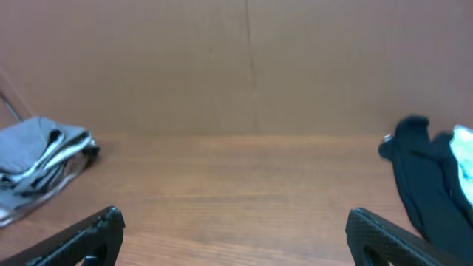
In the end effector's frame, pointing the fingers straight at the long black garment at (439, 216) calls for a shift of 30 centimeters right and 19 centimeters down.
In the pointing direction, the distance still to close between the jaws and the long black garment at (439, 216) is 19 centimeters.
